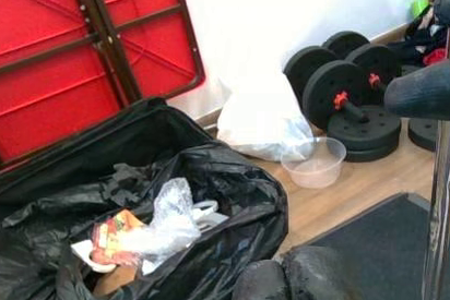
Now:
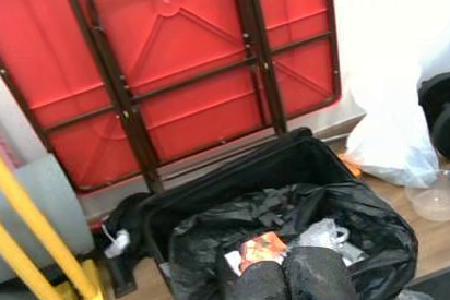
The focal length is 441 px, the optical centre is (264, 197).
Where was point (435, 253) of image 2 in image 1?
[317, 217]
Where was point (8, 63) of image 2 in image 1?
out of view
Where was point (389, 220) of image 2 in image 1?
[252, 176]
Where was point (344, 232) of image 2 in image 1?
[212, 204]
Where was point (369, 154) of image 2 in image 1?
[242, 132]
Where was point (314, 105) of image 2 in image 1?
[177, 88]
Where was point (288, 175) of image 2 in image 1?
[147, 152]
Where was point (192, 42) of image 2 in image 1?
[19, 16]
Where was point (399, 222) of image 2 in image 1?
[263, 175]
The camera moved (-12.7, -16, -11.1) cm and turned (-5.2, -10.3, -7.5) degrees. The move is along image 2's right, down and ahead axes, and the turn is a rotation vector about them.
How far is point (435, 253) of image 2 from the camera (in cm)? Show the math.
In image 1: (317, 217)
Lens distortion: small
Without the rotation = (317, 217) rotated by (5.2, 10.3, 7.5) degrees = (399, 189)
Parallax in y = 189 - 253 = -64 px
Pixels from centre = 189 - 197 = -8 px
Depth = (focal length * move down - pixels from centre * move ahead) / parallax = (441 * (-16) - (-8) * (-11.1)) / (-64) = (-7056 - 88.8) / (-64) = -7144.8 / (-64) = 111.6 cm
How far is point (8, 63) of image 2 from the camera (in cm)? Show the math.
In image 1: out of view, so can't triangulate
Estimated depth: about 101.8 cm
